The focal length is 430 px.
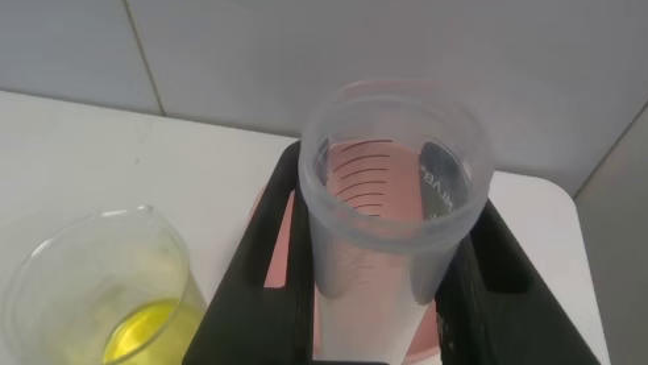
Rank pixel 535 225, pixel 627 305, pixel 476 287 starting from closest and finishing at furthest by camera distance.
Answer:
1. pixel 476 287
2. pixel 535 225
3. pixel 627 305

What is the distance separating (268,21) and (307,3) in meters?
0.035

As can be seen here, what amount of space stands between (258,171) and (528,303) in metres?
0.315

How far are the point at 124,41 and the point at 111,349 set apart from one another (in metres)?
0.240

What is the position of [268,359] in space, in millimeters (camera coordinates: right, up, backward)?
(-9, -27, -67)

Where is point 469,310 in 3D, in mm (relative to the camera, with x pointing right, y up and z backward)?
(26, -23, -76)

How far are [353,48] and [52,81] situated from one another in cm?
29.8

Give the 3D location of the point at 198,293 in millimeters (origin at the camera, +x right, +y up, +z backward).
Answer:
(-86, -76, -296)

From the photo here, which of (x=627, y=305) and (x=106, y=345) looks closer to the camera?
(x=106, y=345)

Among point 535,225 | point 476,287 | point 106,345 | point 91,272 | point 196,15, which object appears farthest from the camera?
point 535,225

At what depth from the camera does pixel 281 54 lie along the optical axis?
33.4 cm

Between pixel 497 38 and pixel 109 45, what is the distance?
309mm

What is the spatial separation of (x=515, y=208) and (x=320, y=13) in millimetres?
225

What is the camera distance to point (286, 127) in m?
0.394

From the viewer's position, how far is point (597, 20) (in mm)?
266

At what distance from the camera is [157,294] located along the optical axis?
0.954ft

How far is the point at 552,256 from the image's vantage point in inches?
13.05

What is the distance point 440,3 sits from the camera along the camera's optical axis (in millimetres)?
277

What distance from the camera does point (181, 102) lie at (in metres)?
0.397

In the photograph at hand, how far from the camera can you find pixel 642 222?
37.7 centimetres

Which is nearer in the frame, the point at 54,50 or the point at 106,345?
the point at 106,345

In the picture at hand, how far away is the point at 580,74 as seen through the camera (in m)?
0.297

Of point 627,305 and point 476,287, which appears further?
point 627,305
